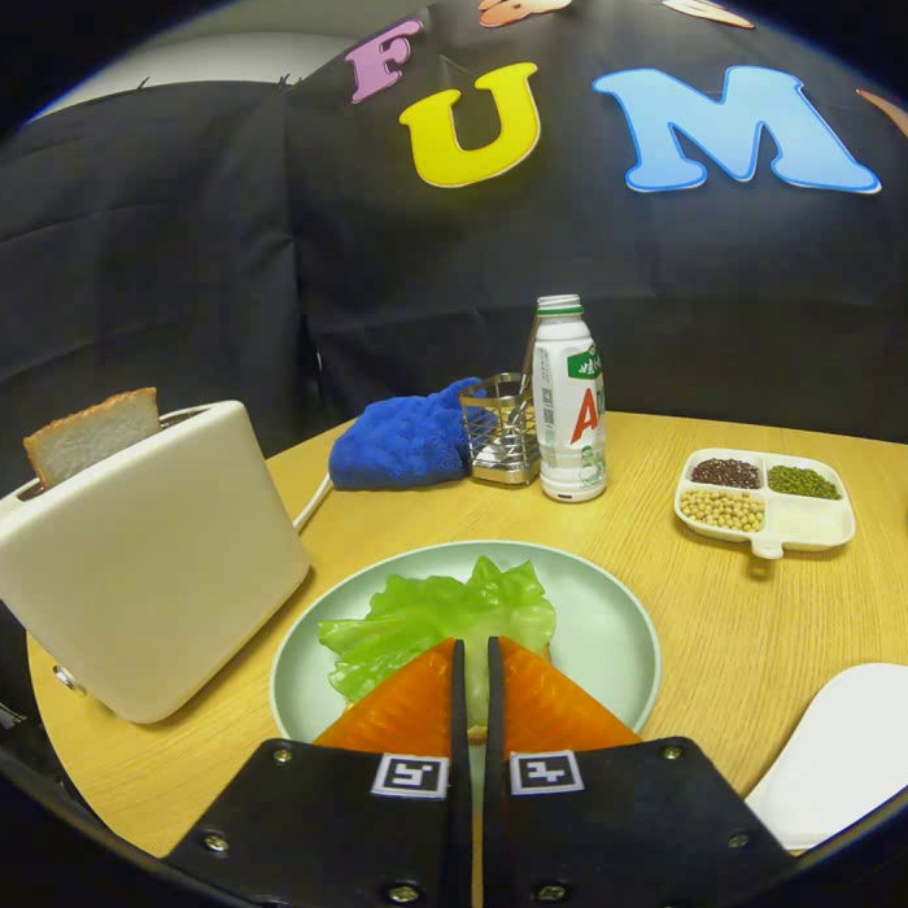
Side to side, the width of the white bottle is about 5.9 centimeters.
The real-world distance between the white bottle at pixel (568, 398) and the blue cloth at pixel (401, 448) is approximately 19.9 centimeters.
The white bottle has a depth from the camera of 34.0 centimeters.
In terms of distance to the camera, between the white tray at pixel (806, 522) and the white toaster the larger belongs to the white tray.
